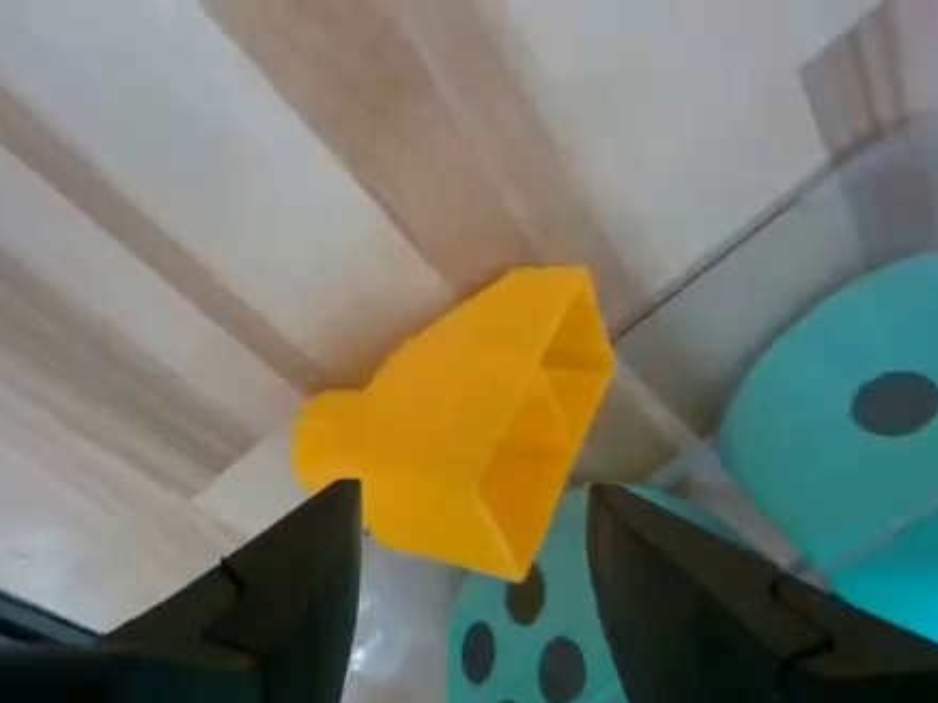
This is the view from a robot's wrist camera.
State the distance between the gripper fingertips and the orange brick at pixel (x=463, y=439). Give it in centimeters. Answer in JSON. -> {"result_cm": 2.7}
